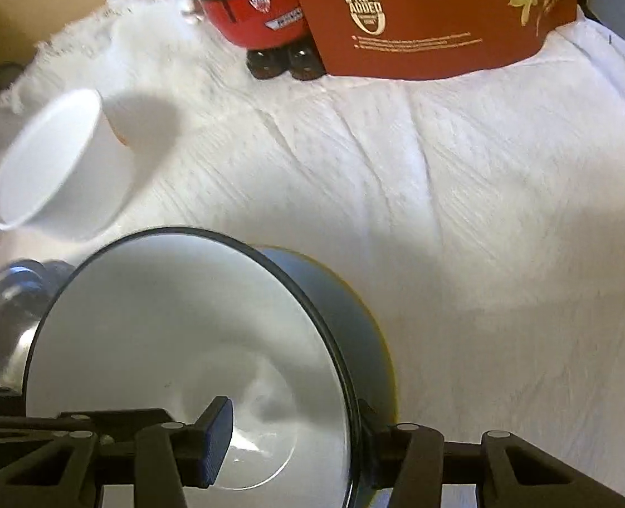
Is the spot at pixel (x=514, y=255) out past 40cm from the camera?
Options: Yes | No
No

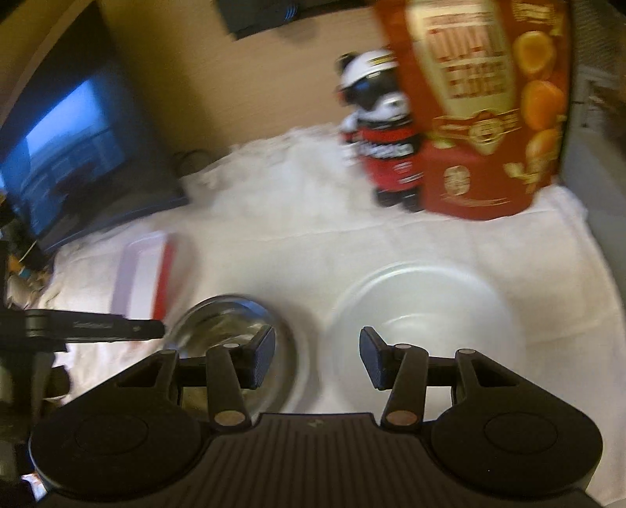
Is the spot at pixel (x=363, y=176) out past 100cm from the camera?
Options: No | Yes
No

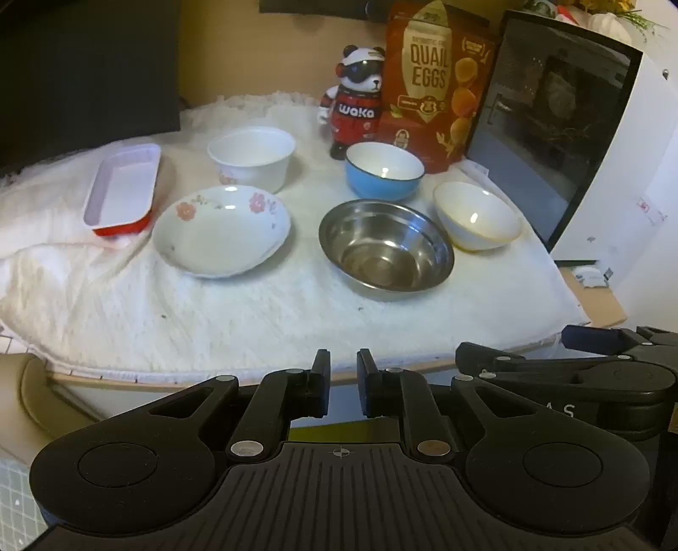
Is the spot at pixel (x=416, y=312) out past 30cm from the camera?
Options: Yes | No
Yes

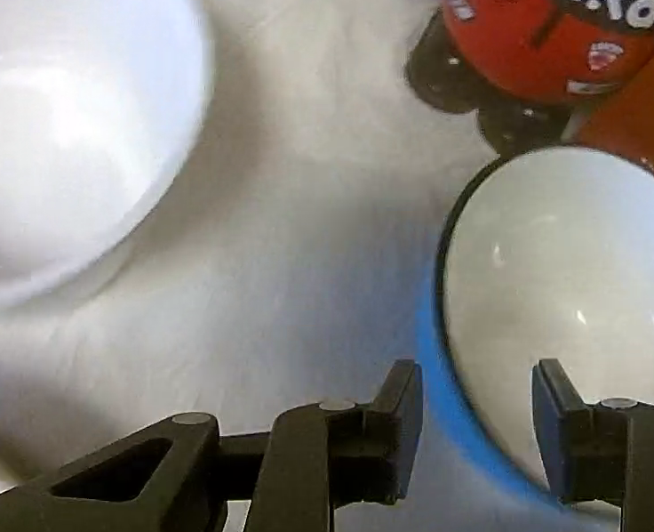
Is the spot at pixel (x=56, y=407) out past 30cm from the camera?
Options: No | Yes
No

